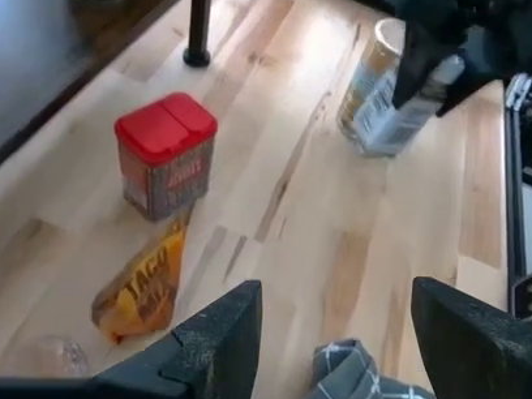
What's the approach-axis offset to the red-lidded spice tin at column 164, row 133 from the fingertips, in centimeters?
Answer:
19.9 centimetres
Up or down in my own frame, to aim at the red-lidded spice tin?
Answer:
up
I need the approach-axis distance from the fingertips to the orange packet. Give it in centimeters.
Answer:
11.2 centimetres
